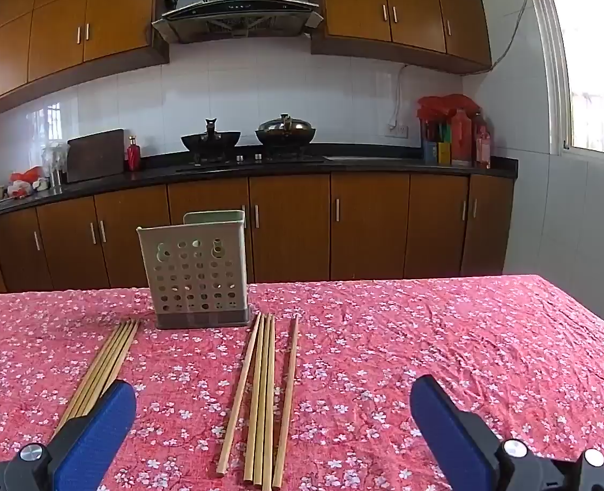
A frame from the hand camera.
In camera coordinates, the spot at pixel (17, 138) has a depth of one hundred sixty-five centimetres.
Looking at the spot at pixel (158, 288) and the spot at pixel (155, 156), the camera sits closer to the spot at pixel (158, 288).
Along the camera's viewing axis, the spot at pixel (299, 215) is one hundred fifty-eight centimetres out.
